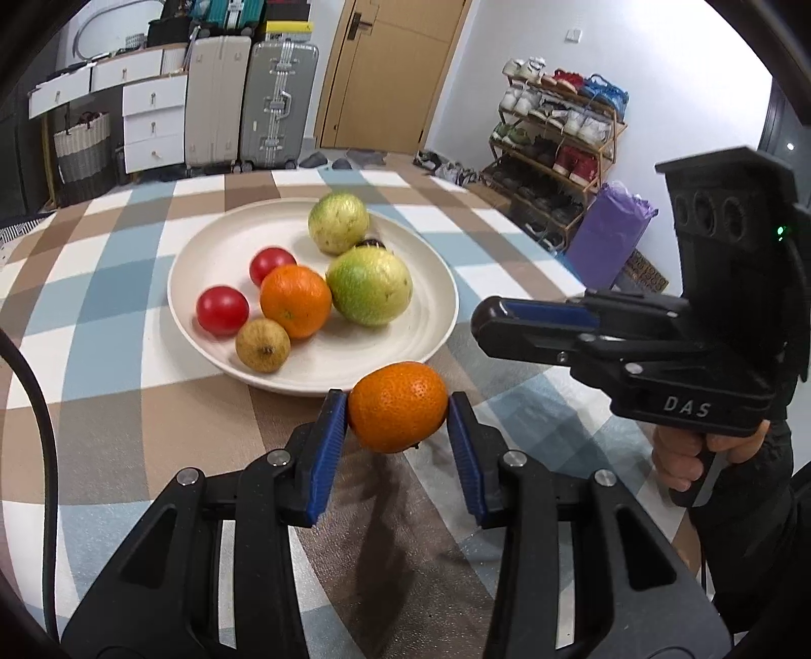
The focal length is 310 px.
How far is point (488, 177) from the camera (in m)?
1.855
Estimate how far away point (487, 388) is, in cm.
22.9
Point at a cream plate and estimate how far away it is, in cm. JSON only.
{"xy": [344, 351], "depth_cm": 21.4}
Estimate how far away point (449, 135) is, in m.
2.364
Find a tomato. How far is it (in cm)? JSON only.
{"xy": [223, 309], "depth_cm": 17.9}
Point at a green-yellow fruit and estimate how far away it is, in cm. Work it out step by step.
Location: (370, 284)
Edge pixels: (358, 247), (383, 324)
Size in pixels = √((383 − 358)² + (324 − 247)²) = 81 px
Physical size ≈ 5.6 cm
Depth = focal length × physical size / size in pixels = 310 × 5.6 / 81 = 21.4 cm
